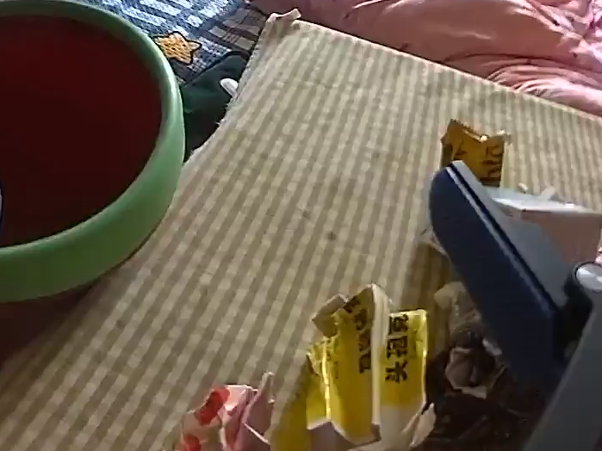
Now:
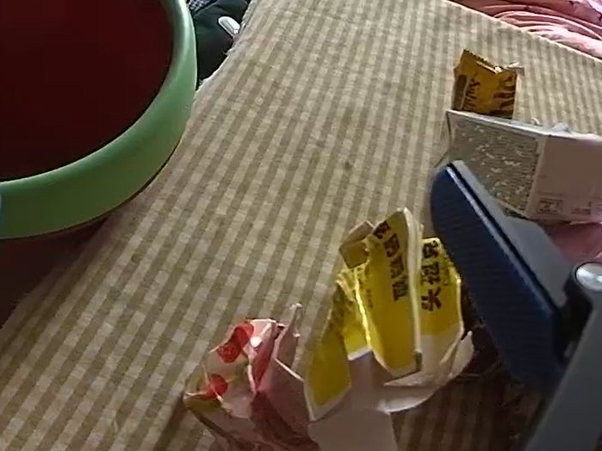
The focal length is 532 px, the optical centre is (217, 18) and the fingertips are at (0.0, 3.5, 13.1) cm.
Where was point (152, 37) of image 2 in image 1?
[141, 109]
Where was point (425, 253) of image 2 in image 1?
[394, 327]
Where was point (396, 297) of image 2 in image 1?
[362, 369]
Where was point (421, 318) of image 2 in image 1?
[383, 391]
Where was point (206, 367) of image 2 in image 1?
[182, 428]
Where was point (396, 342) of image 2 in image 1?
[357, 414]
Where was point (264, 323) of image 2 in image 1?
[240, 388]
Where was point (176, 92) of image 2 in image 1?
[164, 162]
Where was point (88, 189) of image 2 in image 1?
[77, 256]
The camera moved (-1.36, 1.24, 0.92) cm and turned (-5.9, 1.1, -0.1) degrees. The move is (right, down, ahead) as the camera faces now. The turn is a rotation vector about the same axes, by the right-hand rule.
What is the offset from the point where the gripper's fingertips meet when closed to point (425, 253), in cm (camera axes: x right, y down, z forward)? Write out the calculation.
Same point in image 1: (394, 327)
Lens distortion: large, but it mostly cancels out here
Without the rotation = (394, 327) rotated by (5.9, -1.1, 0.1) degrees = (373, 256)
Parallax in x = 373 - 425 = -52 px
Pixels from centre = 373 - 217 = 156 px
Depth = (focal length × move right - pixels from centre × move ahead) / parallax = (532 × (-1.36) - 156 × 0.92) / (-52) = (-723.52 - 143.52) / (-52) = -867.04 / (-52) = 16.7 cm
Right of the camera ≈ 7.5 cm
Down from the camera ≈ 8.4 cm
From the fingertips = (right, down, depth) - fingertips = (7.5, 8.4, 16.7) - (0.0, 3.5, 13.1) = (7.5, 4.9, 3.6) cm
Between the fingers? no
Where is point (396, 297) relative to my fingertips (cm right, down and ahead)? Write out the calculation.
Same point in image 1: (362, 369)
Lens distortion: large, but it mostly cancels out here
Without the rotation = (362, 369) rotated by (5.9, -1.1, 0.1) degrees = (342, 294)
Parallax in x = 342 - 396 = -54 px
Pixels from centre = 342 - 217 = 125 px
Depth = (focal length × move right - pixels from centre × move ahead) / parallax = (532 × (-1.36) - 125 × 0.92) / (-54) = (-723.52 - 115) / (-54) = -838.52 / (-54) = 15.5 cm
Right of the camera ≈ 6.1 cm
Down from the camera ≈ 9.5 cm
From the fingertips = (right, down, depth) - fingertips = (6.1, 9.5, 15.5) - (0.0, 3.5, 13.1) = (6.1, 6.0, 2.4) cm
Between the fingers? no
